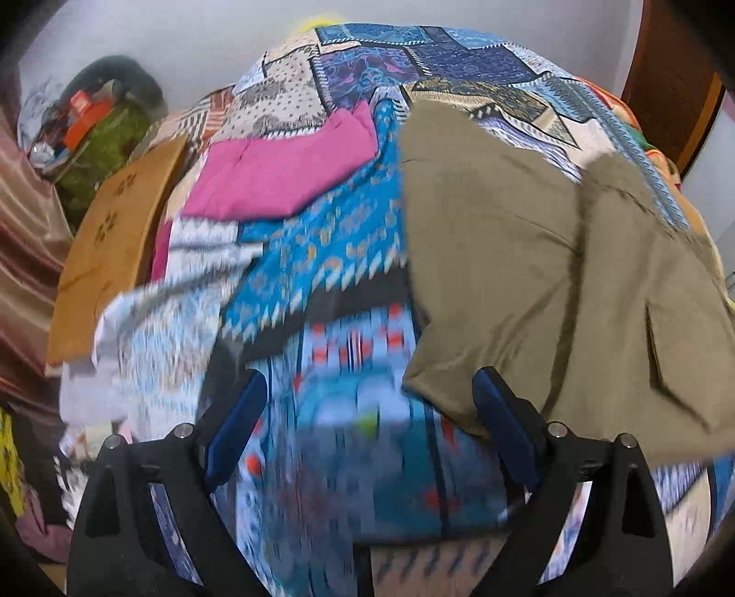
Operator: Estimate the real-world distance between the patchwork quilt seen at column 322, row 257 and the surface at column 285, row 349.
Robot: 0.070 m
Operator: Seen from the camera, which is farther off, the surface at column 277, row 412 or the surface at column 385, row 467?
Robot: the surface at column 277, row 412
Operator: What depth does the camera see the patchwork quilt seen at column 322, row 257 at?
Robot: 0.199 m
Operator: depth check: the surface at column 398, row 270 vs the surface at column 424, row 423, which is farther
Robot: the surface at column 398, row 270
